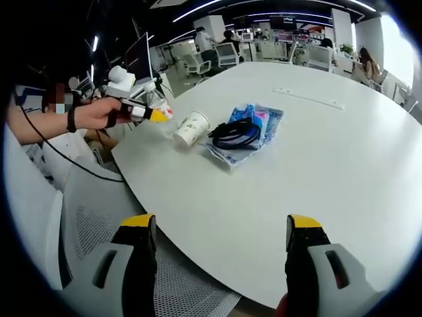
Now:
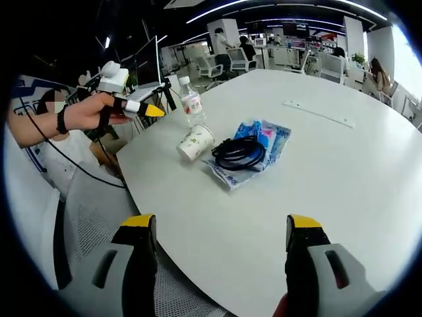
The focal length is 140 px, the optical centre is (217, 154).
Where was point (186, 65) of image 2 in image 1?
[173, 63]
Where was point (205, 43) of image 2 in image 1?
[192, 41]
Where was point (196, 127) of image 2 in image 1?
[192, 113]
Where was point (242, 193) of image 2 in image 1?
[241, 171]
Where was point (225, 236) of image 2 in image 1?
[229, 214]
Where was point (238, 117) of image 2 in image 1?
[230, 104]
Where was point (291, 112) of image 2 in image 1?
[282, 97]
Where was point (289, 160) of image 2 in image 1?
[283, 138]
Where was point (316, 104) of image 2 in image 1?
[306, 89]
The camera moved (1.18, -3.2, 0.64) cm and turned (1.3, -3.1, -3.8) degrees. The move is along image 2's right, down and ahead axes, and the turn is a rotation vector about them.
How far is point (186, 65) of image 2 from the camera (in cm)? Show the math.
Same point in image 1: (173, 63)
Lens distortion: too large to triangulate
Depth by eye ~ 467.7 cm
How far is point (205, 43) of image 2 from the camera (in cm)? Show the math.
Same point in image 1: (192, 41)
Lens distortion: too large to triangulate
Depth by eye ~ 411.5 cm
